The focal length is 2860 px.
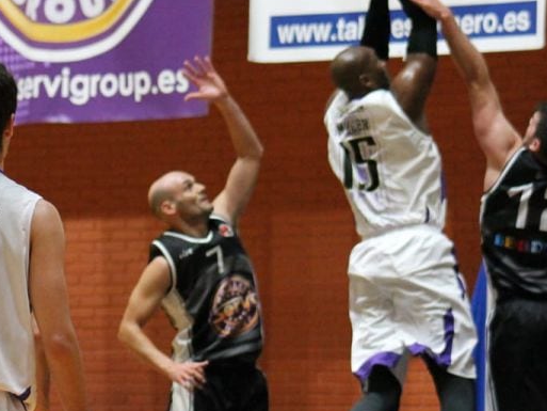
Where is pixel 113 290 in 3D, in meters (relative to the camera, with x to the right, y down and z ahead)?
(-1.11, 0.59, 19.83)

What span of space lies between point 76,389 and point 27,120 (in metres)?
10.9

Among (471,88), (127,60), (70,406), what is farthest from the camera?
(127,60)

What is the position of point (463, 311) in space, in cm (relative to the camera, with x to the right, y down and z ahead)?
(84, 47, 1262)

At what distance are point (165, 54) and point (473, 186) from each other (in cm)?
218

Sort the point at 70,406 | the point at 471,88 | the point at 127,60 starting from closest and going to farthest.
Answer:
1. the point at 70,406
2. the point at 471,88
3. the point at 127,60

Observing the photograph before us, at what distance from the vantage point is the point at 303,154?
19.1 metres

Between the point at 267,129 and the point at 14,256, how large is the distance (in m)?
11.9

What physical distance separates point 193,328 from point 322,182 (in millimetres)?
4748

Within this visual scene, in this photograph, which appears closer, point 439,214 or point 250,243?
point 439,214

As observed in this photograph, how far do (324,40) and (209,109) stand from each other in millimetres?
2842

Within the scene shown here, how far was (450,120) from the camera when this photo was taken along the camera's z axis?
18466mm

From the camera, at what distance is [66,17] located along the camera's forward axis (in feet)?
59.5

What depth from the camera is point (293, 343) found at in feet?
62.1

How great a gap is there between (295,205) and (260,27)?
2.24 metres

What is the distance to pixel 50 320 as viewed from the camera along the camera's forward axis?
7416 mm

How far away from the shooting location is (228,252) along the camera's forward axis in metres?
14.4

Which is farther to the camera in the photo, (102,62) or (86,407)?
(102,62)

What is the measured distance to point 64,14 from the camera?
59.5 ft

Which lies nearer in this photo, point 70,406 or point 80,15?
point 70,406

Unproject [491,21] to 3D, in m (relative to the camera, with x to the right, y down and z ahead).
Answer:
(1.23, -1.04, 16.23)

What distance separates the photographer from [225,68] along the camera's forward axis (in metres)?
19.6

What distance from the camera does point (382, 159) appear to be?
12.8m
